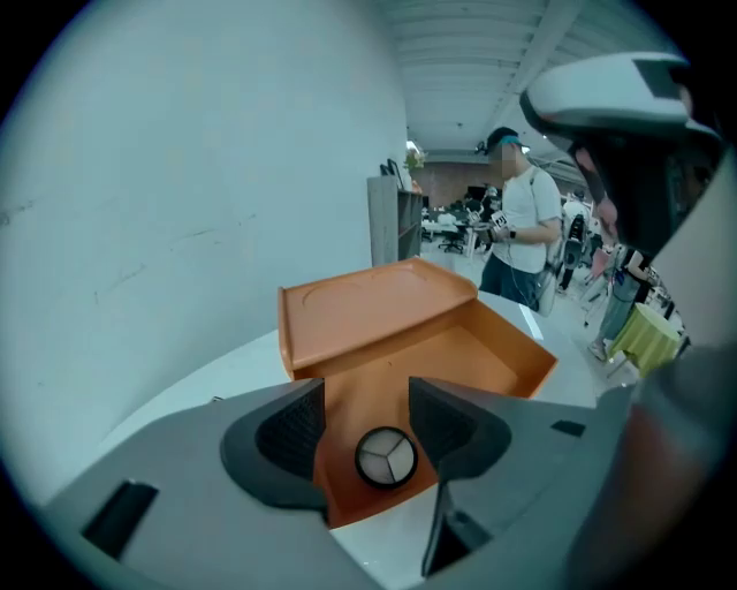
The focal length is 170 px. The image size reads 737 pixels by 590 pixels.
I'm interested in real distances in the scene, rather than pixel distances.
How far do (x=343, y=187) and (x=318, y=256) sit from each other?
0.276 metres

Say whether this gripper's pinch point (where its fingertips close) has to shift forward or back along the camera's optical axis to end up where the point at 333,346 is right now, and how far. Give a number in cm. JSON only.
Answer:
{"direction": "forward", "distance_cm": 3.8}

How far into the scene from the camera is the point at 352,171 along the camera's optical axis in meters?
0.581

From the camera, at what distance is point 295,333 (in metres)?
0.161

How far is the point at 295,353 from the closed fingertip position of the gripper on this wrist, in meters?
0.076

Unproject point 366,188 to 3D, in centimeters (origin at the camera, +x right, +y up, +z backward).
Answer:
(0.1, 48.2, -70.5)

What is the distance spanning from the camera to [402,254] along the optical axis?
126.2 cm

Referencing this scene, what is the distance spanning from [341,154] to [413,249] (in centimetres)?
105.2

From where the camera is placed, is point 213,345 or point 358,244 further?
point 358,244

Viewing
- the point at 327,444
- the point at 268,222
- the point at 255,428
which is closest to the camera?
the point at 255,428

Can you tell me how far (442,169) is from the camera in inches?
157.37

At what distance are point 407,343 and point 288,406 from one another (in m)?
0.168

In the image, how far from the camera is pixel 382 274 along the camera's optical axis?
0.855ft

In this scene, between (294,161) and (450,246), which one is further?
(450,246)

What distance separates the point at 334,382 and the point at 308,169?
0.490 meters

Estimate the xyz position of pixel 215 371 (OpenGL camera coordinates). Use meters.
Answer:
(-0.220, -0.111, -0.195)

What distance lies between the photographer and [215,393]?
165 mm

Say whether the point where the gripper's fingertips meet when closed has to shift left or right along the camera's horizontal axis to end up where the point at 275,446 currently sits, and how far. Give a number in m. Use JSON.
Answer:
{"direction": "left", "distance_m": 0.044}

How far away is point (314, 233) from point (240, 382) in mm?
407

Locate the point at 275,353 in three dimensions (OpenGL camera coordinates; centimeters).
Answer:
(-13.3, -8.5, -23.2)

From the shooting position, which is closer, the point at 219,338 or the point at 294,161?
the point at 219,338

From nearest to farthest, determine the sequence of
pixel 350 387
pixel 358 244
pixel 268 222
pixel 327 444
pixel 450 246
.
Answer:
pixel 327 444 → pixel 350 387 → pixel 268 222 → pixel 358 244 → pixel 450 246

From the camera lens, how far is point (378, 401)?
0.159m

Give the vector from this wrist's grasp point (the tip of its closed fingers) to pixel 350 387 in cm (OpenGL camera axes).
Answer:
(-2.5, -4.5, -6.2)

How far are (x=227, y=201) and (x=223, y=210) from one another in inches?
0.71

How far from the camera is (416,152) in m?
0.893

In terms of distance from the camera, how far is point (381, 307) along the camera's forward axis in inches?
7.66
